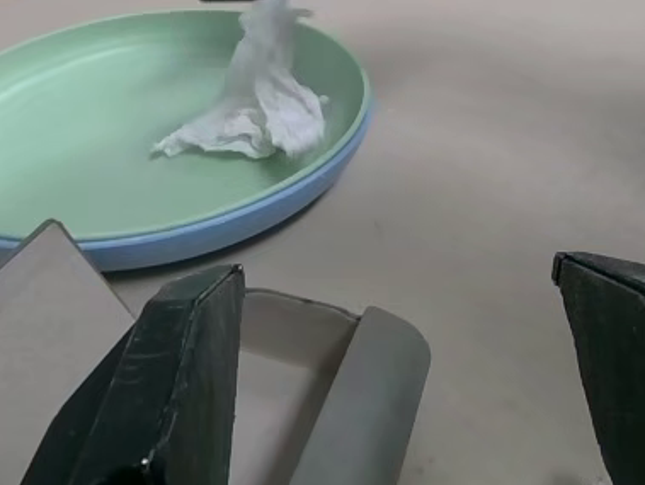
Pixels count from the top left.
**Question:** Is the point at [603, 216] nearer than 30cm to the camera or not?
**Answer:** yes

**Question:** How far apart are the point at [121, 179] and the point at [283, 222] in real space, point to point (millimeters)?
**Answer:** It's about 81mm.

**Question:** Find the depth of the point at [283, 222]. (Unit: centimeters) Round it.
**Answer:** Maybe 25cm.

